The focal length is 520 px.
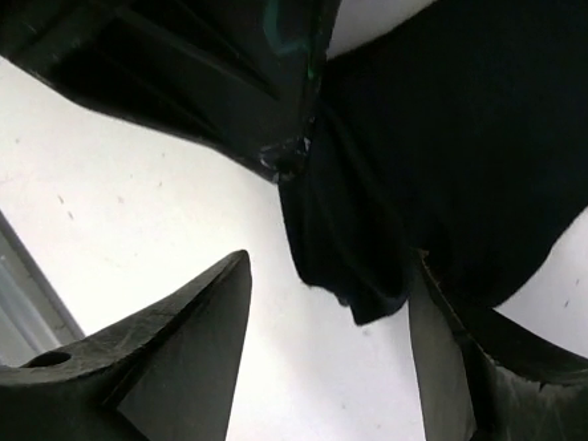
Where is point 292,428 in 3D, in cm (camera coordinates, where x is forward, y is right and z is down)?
(26.0, 0.0, 10.1)

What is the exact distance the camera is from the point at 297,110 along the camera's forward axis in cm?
13.6

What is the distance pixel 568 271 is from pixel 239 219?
12.8 centimetres

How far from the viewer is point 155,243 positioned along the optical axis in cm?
23.0

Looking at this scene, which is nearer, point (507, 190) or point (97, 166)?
point (507, 190)

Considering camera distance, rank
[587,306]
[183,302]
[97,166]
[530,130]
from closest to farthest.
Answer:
[183,302]
[530,130]
[587,306]
[97,166]

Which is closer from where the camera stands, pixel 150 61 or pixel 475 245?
pixel 150 61

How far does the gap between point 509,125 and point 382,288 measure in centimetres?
6.7

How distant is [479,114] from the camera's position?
16.4cm

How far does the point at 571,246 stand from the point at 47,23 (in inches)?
6.77

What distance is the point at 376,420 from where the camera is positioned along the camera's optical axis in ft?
0.795

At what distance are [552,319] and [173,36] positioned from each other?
0.170m

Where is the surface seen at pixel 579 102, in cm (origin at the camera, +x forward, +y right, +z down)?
(15.5, 9.0, -3.7)

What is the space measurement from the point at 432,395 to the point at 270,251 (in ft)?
0.392

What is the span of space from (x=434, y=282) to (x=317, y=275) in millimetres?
57

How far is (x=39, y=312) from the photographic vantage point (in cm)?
26.9

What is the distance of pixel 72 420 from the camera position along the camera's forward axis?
2.30 inches

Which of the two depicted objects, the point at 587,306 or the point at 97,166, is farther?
the point at 97,166

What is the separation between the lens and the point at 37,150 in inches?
8.87

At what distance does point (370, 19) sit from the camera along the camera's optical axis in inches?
6.48

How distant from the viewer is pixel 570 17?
14.5cm

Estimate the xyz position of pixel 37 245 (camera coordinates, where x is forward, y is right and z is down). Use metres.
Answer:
(0.250, -0.116, 0.011)

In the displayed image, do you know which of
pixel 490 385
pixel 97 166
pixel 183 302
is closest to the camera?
pixel 490 385
